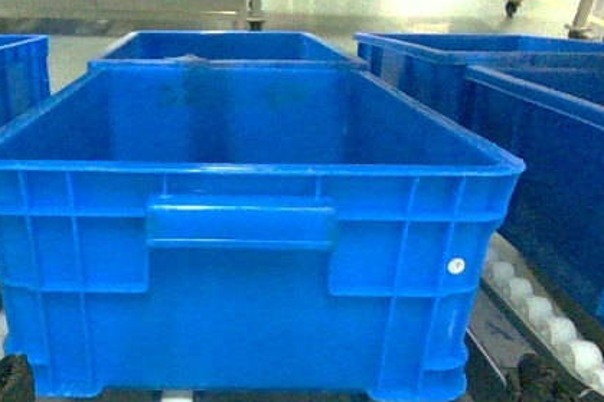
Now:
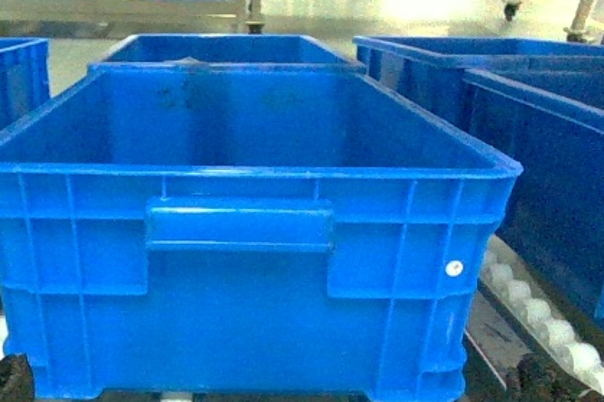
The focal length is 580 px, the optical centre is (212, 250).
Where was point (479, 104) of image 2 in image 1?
[481, 101]
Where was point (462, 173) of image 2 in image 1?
[464, 171]
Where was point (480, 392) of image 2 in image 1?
[482, 390]
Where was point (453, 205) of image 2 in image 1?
[455, 203]
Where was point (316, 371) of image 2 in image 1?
[317, 369]
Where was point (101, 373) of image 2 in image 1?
[102, 371]
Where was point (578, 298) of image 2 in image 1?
[580, 296]
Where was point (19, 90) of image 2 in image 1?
[19, 87]
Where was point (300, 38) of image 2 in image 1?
[301, 35]
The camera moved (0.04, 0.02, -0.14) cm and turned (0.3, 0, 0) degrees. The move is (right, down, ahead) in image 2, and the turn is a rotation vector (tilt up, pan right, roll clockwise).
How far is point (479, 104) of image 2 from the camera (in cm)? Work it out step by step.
Same point in image 1: (481, 101)
Lens distortion: small
With the camera's turn undone = (481, 101) rotated by (-0.3, 0, 0) degrees = (481, 104)
Disparity in x = 481 - 479 = 2 px, too small to triangulate
Estimated depth ≈ 69.4 cm
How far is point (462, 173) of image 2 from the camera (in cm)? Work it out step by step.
Same point in image 1: (464, 171)
Lens distortion: small
With the camera's turn undone = (464, 171) rotated by (-0.3, 0, 0) degrees = (464, 174)
Disparity in x = 464 - 462 = 2 px, too small to triangulate
Estimated depth ≈ 32.0 cm
